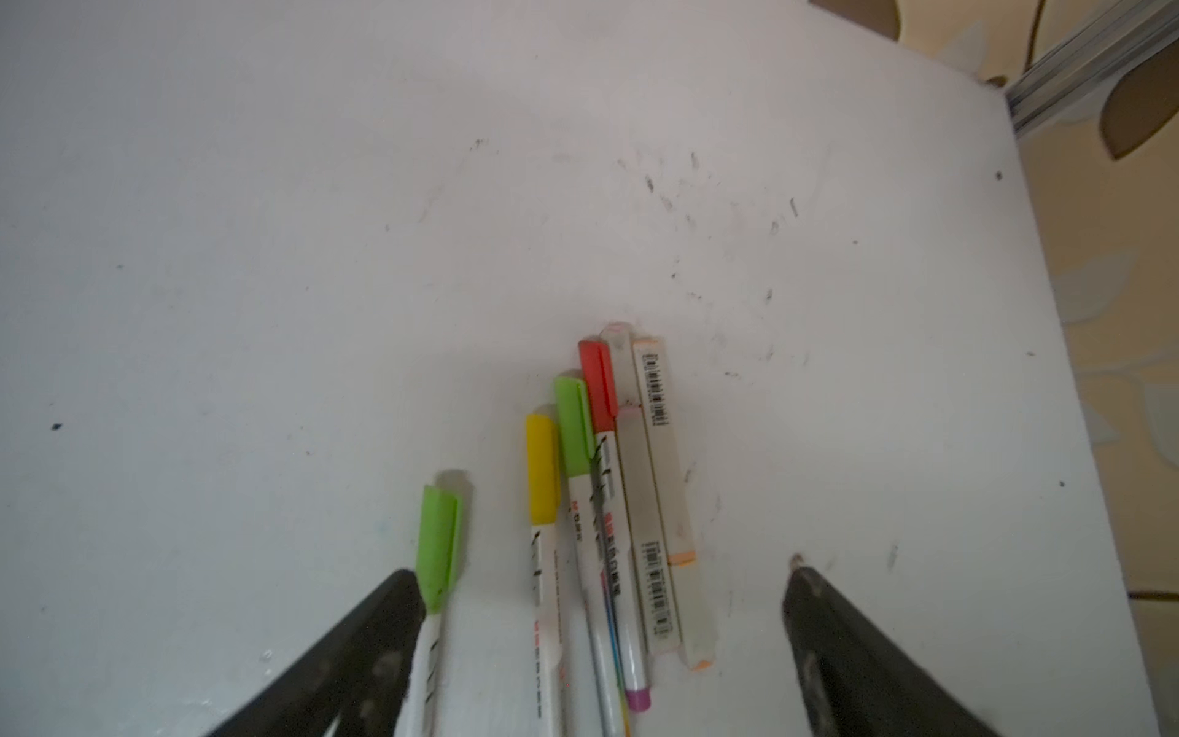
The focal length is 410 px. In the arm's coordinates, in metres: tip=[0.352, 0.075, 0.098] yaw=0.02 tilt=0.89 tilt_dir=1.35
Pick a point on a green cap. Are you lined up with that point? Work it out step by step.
Green cap: at (439, 528)
Spot straight below the gripper: (546, 570)
Gap right in the picture ≈ -0.042 m
Gap up in the picture ≈ 0.014 m
Picture right, in the arm's axes = (cos(yaw), sin(yaw)) = (cos(0.02), sin(0.02)) = (1.000, 0.020)
Picture up, in the arm's axes = (-sin(yaw), cos(yaw)) = (-0.020, 1.000)
Move = gap right × picture right + gap up × picture up = -0.042 × (1.000, 0.020) + 0.014 × (-0.020, 1.000) = (-0.042, 0.013) m
Target = tip + move = (0.352, 0.075) + (-0.042, 0.013) = (0.310, 0.088) m
Distance to move = √((-0.042)² + 0.013²) = 0.044 m
Lined up (within 0.02 m)? 0.044 ≥ 0.02, so no
